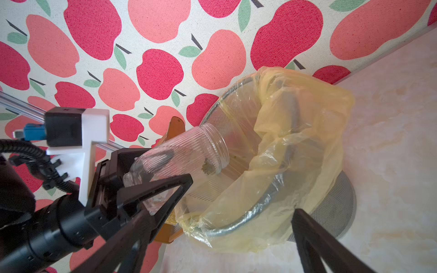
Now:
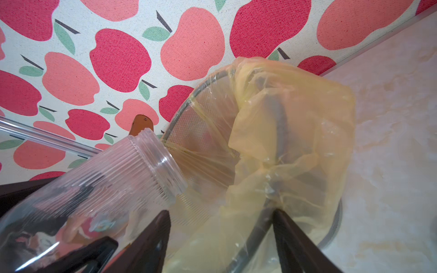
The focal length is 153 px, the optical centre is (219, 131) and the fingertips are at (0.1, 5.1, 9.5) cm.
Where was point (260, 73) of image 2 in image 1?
[279, 77]
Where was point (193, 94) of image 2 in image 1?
[222, 96]
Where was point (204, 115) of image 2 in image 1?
[230, 115]
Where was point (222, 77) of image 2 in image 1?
[247, 83]
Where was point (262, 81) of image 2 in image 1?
[281, 82]
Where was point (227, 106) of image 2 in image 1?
[249, 107]
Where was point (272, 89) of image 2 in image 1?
[288, 87]
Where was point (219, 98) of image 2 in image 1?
[244, 100]
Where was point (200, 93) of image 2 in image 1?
[228, 96]
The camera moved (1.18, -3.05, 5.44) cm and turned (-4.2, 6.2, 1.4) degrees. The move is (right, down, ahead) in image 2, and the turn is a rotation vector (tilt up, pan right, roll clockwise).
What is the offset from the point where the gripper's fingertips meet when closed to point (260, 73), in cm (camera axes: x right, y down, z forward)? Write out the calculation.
Match in image 1: (279, 77)
Lens distortion: small
Without the rotation = (279, 77) rotated by (4.2, -6.2, -1.4) degrees = (261, 65)
Shift in y = 65 - 73 = -8 px, too small to triangulate
Estimated depth ≈ 14.5 cm
Right of the camera ≈ 3.9 cm
Down from the camera ≈ -5.1 cm
From the fingertips = (right, down, depth) - fingertips = (3.9, -5.1, 14.5) - (0.1, 5.1, 9.5) = (3.8, -10.2, 5.0) cm
Between the fingers? no
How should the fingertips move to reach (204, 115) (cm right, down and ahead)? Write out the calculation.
Match in image 1: (230, 115)
Lens distortion: small, but non-square pixels can throw off triangulation
Estimated depth ≈ 26.9 cm
Right of the camera ≈ -2.6 cm
Down from the camera ≈ -2.6 cm
From the fingertips = (right, down, depth) - fingertips = (-2.6, -2.6, 26.9) - (0.1, 5.1, 9.5) = (-2.7, -7.7, 17.4) cm
Between the fingers? no
